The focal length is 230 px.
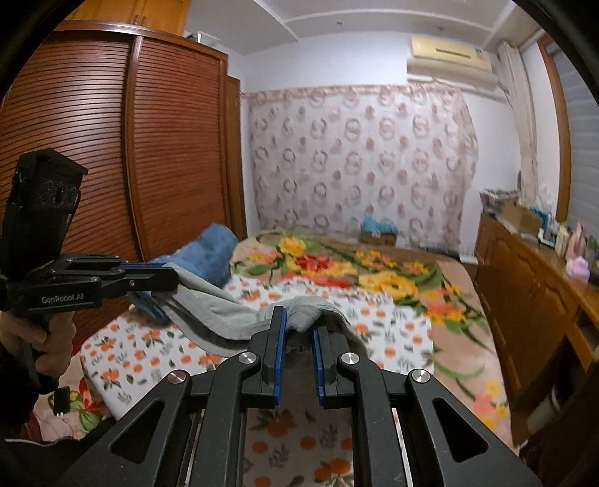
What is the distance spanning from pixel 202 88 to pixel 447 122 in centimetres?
188.1

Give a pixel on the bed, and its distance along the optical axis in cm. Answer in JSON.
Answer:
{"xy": [461, 337], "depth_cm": 69.7}

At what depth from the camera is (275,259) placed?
51.60 inches

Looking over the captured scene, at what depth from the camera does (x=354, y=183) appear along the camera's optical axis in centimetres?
202.4

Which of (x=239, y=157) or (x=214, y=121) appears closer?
(x=214, y=121)

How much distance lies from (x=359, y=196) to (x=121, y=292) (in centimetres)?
212.7

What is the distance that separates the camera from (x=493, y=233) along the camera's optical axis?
1.392m

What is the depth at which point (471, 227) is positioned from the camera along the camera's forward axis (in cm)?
171.9

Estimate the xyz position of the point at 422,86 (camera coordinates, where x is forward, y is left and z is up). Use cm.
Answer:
(141.2, -108.7, 148.7)

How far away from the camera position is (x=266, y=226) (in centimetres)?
255.5

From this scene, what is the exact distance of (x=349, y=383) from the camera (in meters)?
0.070

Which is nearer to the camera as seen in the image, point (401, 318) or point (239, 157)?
point (401, 318)

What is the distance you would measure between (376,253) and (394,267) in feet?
0.630

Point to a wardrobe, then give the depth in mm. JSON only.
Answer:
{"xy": [112, 150], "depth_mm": 660}

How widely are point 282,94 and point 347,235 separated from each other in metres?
1.540

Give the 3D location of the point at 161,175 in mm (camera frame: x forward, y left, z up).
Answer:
(924, 627, 387)

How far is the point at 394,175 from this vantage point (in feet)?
6.117

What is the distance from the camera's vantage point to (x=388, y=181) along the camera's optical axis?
1.903m

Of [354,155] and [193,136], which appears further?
[354,155]
